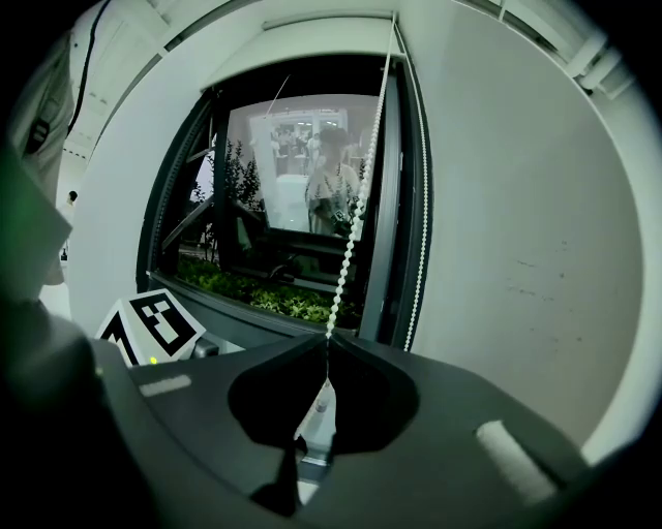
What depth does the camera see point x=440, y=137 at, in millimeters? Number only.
184

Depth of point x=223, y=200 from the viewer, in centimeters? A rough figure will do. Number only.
56

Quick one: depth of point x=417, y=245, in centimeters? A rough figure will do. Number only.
21

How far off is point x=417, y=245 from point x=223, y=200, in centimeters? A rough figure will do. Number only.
71

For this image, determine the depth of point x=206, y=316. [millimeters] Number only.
300

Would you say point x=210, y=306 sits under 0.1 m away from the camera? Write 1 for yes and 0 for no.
0

